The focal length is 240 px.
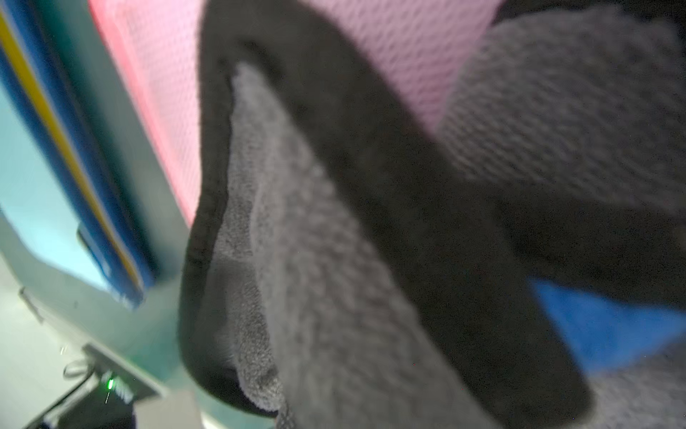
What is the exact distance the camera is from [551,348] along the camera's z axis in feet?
0.23

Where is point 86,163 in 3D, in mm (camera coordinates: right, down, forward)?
(-140, -25, 131)

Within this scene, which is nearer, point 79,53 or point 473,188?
point 473,188

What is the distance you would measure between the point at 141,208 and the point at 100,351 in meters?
0.37

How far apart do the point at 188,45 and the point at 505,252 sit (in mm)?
121

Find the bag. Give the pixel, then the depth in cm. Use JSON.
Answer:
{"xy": [408, 55], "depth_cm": 6.8}

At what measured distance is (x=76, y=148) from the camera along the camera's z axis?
0.414 ft

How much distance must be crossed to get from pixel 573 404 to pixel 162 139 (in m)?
0.18

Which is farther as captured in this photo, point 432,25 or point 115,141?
point 115,141

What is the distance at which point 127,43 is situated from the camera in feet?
0.31

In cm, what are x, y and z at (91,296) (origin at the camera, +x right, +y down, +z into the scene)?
(-29.2, 9.1, 27.8)

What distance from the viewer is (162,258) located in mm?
163

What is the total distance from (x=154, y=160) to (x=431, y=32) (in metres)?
0.14

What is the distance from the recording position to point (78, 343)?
15.12 inches

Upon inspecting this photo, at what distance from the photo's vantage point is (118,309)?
253 millimetres

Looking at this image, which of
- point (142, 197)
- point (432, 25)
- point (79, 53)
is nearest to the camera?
point (432, 25)

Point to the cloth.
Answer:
(333, 297)

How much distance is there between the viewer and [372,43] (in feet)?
0.22

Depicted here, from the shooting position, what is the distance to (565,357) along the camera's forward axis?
2.79 inches
